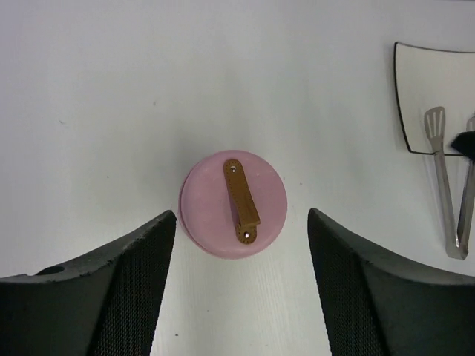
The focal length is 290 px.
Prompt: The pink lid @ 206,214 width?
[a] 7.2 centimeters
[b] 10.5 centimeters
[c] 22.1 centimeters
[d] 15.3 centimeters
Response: [b] 10.5 centimeters

